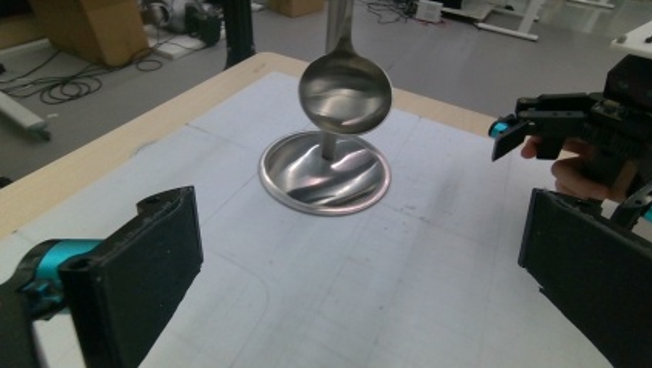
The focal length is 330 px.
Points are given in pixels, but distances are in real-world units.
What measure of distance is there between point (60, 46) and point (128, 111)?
845 millimetres

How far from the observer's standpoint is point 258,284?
0.269 meters

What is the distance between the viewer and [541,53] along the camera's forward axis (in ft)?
8.889

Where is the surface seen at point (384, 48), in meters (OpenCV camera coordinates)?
(0.438, -1.014, 2.484)

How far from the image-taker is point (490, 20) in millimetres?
3226

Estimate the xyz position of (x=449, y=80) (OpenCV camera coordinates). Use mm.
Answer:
(793, -665, 2138)

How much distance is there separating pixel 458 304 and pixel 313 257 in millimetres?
125

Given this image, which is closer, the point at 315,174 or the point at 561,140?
the point at 561,140

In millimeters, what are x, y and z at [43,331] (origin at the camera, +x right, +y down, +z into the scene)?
(-194, 102, 228)

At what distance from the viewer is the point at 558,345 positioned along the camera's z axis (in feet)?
0.827

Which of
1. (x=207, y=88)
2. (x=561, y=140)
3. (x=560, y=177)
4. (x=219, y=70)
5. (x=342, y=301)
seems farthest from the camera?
(x=219, y=70)

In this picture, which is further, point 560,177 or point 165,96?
point 165,96

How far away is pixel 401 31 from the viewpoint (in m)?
2.807

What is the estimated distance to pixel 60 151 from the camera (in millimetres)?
1311

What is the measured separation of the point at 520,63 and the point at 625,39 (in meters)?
2.685

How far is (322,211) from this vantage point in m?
0.330

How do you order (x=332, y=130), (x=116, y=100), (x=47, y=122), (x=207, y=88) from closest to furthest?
1. (x=332, y=130)
2. (x=207, y=88)
3. (x=47, y=122)
4. (x=116, y=100)

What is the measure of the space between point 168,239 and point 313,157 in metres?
0.308

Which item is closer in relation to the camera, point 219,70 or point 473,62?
point 219,70

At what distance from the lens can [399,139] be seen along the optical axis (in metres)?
0.441

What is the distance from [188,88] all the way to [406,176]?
1.684 meters

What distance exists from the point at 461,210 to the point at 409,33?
9.285ft

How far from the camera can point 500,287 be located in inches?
11.29
